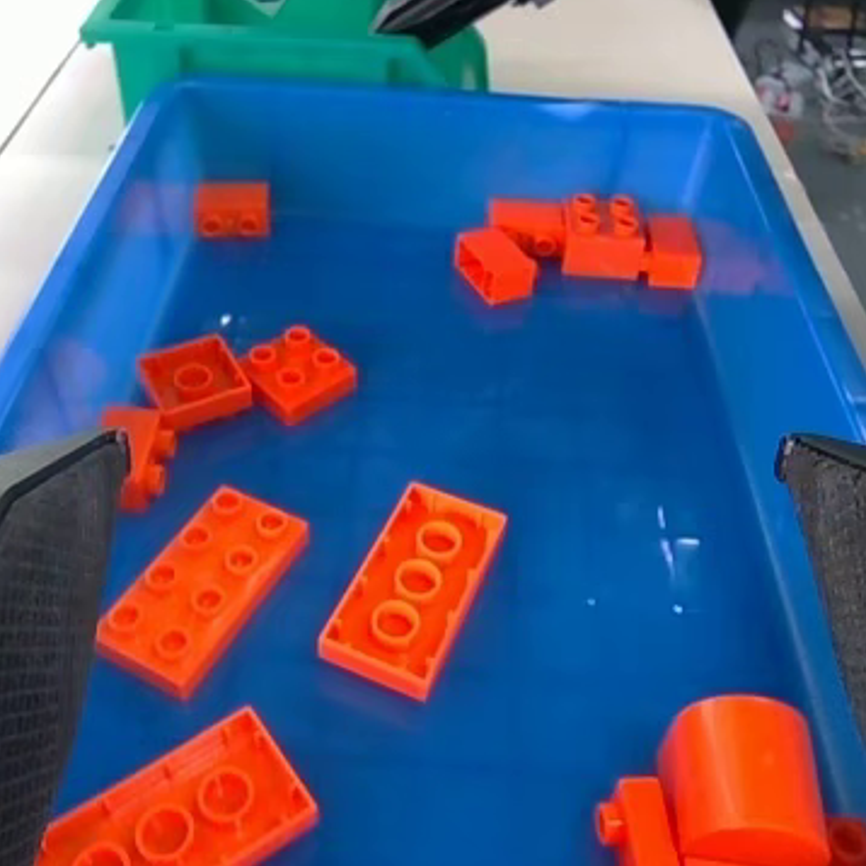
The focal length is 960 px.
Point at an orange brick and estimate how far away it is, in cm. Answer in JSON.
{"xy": [187, 605], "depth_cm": 24.5}
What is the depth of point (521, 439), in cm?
30.6
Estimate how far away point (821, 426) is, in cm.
25.6
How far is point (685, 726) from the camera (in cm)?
21.0
